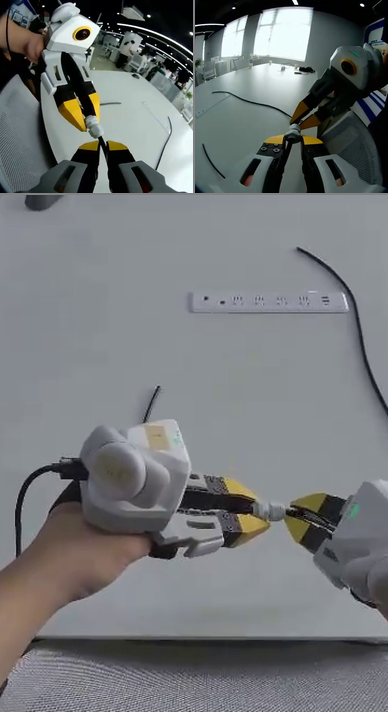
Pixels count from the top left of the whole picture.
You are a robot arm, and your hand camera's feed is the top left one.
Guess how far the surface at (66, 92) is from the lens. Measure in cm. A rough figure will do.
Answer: 10 cm
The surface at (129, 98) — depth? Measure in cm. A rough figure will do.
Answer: 53 cm
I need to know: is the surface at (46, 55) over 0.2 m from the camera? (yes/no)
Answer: no
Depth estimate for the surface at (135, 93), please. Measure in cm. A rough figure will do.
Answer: 61 cm
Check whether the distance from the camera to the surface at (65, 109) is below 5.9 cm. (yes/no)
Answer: no
